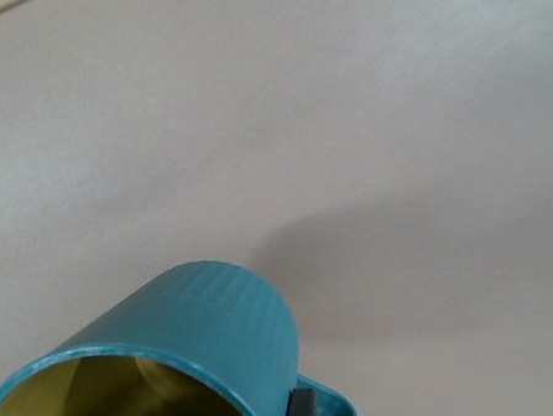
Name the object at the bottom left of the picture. It is a cup lying on its side.
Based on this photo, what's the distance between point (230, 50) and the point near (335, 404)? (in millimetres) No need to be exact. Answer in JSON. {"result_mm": 190}
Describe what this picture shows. A blue cup with a yellowish inside lies on its side on a plain, pale grey surface, casting a soft shadow.
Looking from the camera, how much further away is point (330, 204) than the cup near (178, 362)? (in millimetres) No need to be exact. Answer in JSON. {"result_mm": 161}
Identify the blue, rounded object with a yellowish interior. It is a cup.
